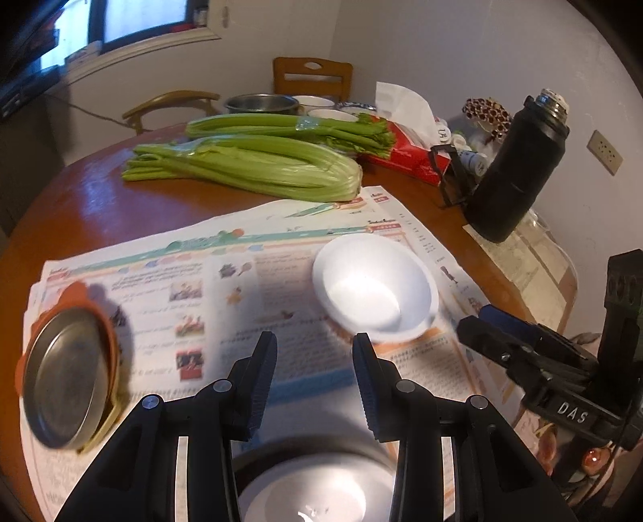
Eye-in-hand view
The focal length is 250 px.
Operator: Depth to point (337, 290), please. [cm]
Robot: 21.8 cm
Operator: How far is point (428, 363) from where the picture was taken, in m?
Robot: 0.213 m
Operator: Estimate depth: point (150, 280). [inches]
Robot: 8.5 in
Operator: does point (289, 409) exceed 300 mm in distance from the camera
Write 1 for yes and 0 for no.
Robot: 0
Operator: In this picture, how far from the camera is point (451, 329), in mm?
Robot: 240 mm
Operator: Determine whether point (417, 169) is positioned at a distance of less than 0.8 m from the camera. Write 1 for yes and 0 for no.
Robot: 1
